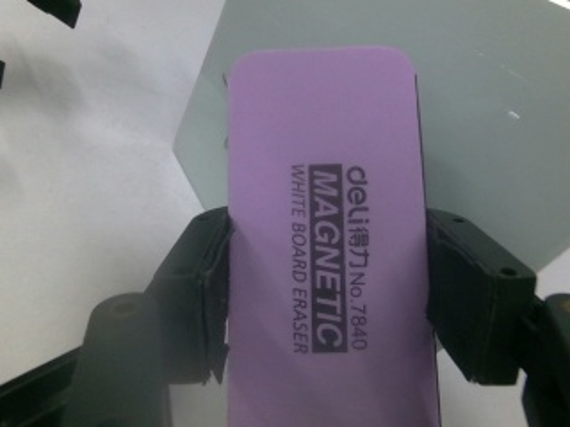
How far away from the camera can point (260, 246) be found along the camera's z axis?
0.083m

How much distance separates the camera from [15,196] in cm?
24.2

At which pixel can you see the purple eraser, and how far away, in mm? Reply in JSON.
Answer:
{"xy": [328, 241], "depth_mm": 82}

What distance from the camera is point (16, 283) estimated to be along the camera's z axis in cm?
20.5

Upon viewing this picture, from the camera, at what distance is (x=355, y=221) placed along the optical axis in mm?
82

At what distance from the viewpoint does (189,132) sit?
266 millimetres

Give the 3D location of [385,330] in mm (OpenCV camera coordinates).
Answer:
(21, 24, 79)

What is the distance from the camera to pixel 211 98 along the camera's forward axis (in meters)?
0.243

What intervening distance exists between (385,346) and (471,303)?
0.020m

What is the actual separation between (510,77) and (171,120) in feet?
0.835

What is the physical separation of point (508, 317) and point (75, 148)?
0.945 feet

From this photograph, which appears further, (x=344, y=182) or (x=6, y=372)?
(x=6, y=372)

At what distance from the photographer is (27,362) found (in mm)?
181

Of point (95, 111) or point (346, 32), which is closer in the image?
point (346, 32)

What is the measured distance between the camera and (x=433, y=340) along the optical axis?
80 millimetres

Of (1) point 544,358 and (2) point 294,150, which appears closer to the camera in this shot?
(1) point 544,358

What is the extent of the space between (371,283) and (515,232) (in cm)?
5.9

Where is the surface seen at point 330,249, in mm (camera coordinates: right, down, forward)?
(10, 8, 82)
